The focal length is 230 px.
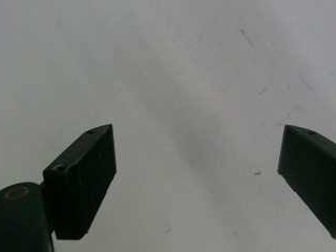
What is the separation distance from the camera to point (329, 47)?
15.6cm

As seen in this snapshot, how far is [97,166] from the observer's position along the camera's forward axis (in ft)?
0.28

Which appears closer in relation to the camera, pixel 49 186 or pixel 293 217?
pixel 49 186

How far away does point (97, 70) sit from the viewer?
171 mm

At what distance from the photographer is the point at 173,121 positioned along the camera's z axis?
0.17m

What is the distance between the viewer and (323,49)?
0.515 ft

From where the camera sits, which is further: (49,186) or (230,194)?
(230,194)

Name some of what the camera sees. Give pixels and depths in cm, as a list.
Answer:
- bare white sheet (185,79): 16.7 cm

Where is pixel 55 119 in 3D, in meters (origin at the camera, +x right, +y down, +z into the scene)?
(-0.087, -0.005, 0.178)

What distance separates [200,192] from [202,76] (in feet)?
0.29

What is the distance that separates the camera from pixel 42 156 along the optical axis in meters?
0.18

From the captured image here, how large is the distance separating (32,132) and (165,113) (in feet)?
0.34

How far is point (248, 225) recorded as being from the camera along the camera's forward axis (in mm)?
177

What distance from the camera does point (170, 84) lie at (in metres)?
0.17

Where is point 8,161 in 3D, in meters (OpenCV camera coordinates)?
(-0.127, 0.028, 0.186)

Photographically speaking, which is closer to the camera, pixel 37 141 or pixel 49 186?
pixel 49 186

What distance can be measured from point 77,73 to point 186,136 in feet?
0.31

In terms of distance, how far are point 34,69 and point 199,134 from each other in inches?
5.29
